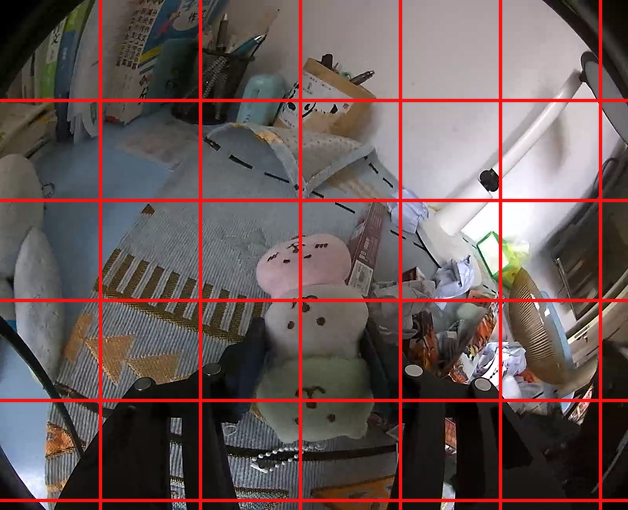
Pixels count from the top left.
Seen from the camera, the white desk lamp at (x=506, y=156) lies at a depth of two hundred forty-one millimetres.
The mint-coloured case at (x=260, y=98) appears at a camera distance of two hundred twenty-one millimetres.
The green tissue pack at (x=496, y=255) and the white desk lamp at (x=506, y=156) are two hundred forty millimetres apart.
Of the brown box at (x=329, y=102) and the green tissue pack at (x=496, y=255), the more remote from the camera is the green tissue pack.
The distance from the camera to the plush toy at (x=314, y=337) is ninety-six millimetres.
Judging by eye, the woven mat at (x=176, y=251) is one hundred twenty-nine millimetres from the camera.
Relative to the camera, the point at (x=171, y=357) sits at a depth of ninety-four millimetres.
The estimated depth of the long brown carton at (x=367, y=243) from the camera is one hundred ninety-nine millimetres.
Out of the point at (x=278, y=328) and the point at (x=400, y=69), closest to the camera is the point at (x=278, y=328).
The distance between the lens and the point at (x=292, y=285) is one hundred eighteen millimetres.
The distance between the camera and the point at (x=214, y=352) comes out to one hundred seven millimetres.
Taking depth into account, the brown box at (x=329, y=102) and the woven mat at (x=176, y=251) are two hundred ten millimetres apart.
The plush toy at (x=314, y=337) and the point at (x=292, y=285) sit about thirty-one millimetres from each other.
